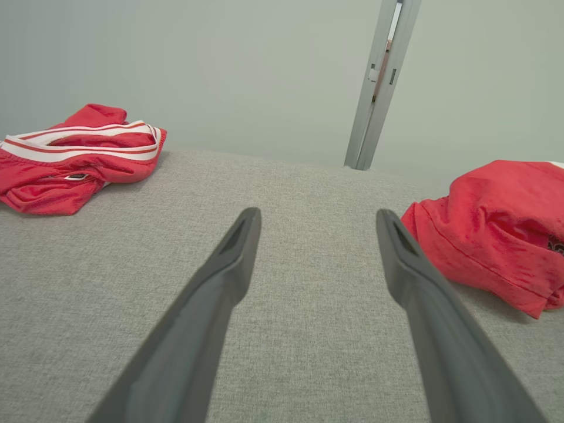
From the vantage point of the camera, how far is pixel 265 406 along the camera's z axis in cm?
17.1

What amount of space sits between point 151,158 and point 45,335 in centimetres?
22.5

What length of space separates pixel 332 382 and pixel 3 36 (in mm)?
940

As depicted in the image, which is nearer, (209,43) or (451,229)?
(451,229)

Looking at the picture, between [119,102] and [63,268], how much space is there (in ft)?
1.986

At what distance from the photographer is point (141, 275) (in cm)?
23.7

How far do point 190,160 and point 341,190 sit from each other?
217 mm

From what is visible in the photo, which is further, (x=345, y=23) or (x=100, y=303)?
(x=345, y=23)

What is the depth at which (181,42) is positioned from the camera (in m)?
0.626

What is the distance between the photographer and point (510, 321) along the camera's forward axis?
8.89 inches

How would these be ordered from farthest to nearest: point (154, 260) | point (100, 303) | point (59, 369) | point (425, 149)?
point (425, 149), point (154, 260), point (100, 303), point (59, 369)

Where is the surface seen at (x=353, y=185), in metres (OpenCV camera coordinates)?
(0.102, -0.037, 0.399)

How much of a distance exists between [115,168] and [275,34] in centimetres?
47.2

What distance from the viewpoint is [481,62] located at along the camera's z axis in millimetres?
599

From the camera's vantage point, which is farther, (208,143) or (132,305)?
(208,143)

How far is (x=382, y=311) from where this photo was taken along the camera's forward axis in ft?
0.737

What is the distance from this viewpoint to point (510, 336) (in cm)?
21.5

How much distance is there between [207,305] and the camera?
70mm

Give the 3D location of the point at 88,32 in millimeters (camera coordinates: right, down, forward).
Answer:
(-419, -389, 626)

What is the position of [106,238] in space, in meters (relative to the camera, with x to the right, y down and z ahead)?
(-0.155, 0.024, 0.267)

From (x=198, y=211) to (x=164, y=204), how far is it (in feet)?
0.129

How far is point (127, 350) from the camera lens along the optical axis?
19.0 centimetres

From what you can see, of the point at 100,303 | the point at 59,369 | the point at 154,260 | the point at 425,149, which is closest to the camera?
the point at 59,369
